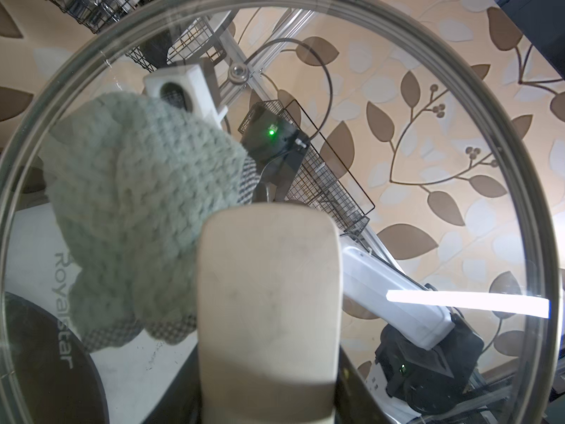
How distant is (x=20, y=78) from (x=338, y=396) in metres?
0.538

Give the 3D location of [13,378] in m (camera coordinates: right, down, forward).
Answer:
(-0.136, 0.079, 0.112)

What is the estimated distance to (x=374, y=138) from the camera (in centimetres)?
64.7

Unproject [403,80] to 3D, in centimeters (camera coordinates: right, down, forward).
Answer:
(30.9, -31.8, 62.5)

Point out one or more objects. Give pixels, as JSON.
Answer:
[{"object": "handle", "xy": [268, 293]}, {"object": "cloth", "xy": [144, 198]}]

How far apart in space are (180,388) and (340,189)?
2.038ft

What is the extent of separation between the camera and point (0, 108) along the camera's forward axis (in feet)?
1.110

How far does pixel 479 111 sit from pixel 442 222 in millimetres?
611

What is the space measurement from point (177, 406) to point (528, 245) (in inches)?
6.26

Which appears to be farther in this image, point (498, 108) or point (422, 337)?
point (422, 337)

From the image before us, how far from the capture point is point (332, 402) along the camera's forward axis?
0.243 ft

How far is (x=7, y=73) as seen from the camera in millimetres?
314

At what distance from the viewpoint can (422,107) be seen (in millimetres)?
622

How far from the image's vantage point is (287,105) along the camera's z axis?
2.198 ft

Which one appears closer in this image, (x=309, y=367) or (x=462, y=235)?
(x=309, y=367)

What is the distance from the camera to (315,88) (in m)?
0.665

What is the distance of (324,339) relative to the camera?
0.074 m

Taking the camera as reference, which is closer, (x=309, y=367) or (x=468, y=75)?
(x=309, y=367)
